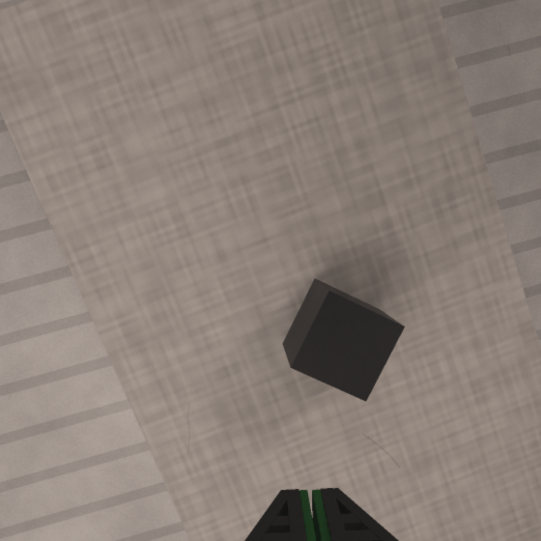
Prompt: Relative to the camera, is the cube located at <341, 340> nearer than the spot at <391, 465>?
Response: yes

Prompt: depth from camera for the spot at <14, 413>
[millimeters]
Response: 225 millimetres

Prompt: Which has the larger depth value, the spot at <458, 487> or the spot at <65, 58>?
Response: the spot at <458, 487>

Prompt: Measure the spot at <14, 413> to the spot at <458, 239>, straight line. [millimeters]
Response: 235 millimetres

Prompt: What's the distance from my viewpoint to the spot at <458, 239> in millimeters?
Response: 229 millimetres

